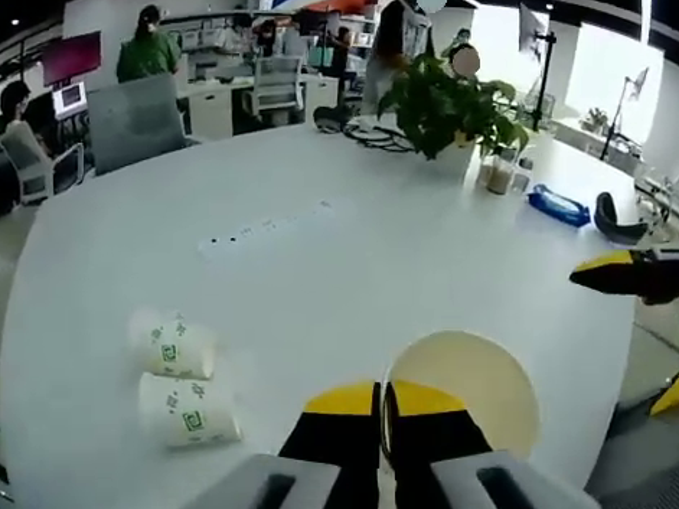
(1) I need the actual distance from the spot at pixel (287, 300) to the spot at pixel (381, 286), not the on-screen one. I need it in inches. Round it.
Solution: Around 5 in.
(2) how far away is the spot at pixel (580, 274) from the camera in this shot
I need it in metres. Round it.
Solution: Around 0.17 m.
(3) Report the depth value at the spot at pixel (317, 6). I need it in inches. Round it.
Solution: Around 178 in.
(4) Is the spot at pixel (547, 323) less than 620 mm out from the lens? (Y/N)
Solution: Y.
